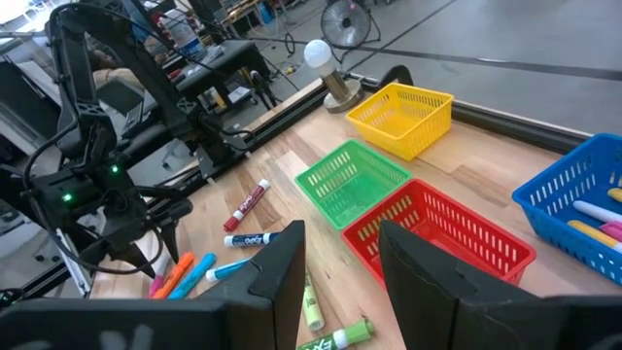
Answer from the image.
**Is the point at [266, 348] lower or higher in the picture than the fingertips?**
lower

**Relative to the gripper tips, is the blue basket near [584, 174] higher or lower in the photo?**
higher

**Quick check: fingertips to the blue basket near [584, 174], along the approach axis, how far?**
19.1 centimetres

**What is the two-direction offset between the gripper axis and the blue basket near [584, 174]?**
25.6 centimetres right, then 4.9 centimetres down

